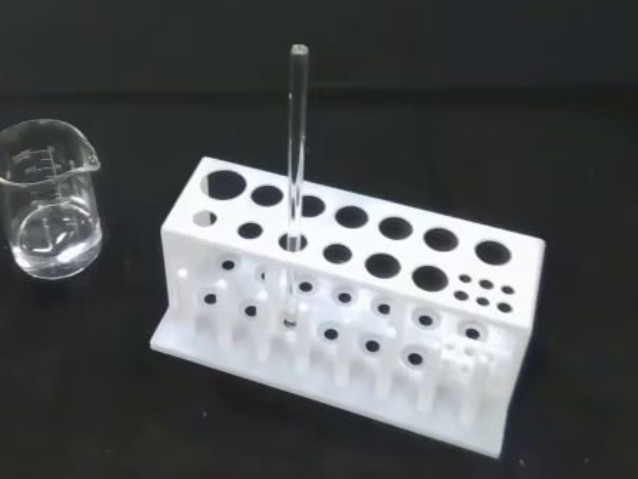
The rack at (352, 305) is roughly 5.2 inches across.
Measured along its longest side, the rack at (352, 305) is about 9.0 inches.
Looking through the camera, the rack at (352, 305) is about 22.1 inches away.
